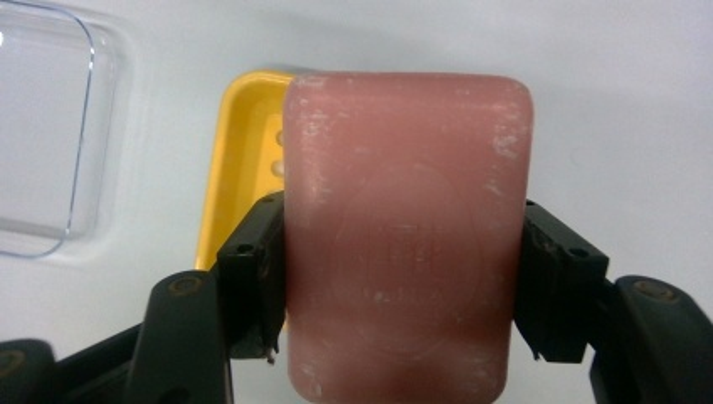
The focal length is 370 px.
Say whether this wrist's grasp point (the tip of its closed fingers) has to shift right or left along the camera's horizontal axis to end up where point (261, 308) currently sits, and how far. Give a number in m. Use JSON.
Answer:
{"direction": "left", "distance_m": 0.026}

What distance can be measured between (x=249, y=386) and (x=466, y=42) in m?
0.248

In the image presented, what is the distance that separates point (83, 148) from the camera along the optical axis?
0.219 meters

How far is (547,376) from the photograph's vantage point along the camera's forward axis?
228 mm

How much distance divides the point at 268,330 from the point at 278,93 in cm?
14.7

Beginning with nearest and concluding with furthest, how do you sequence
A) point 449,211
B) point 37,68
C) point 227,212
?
point 449,211 → point 227,212 → point 37,68

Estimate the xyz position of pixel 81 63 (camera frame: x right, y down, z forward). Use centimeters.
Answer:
(-16.3, -8.2, 21.6)

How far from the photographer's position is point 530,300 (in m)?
0.071

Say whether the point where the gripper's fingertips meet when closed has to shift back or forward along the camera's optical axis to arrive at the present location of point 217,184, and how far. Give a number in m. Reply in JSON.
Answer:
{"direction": "forward", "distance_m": 0.073}

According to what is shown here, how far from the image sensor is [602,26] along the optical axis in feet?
0.704

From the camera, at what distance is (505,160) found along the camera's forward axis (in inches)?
2.55

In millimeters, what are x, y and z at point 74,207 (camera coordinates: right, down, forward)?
(-171, 4, 221)

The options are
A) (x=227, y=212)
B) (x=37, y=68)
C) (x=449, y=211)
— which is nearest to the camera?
(x=449, y=211)

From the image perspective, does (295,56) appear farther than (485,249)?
Yes

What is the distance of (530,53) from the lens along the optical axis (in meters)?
0.216

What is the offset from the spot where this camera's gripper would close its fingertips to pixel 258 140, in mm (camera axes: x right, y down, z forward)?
(-63, -41, 92)

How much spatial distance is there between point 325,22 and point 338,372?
0.199 m

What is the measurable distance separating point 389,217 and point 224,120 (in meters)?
0.144

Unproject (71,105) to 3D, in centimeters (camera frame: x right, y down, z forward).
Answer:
(-17.0, -5.8, 21.7)

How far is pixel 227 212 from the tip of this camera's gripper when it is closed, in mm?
114

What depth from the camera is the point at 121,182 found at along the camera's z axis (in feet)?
0.725

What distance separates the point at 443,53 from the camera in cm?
21.6

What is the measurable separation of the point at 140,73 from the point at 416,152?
0.715 ft

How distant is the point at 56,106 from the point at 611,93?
1.090 feet

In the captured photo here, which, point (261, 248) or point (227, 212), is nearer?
point (261, 248)

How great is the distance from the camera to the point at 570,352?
0.229 ft

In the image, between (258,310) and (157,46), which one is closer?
(258,310)
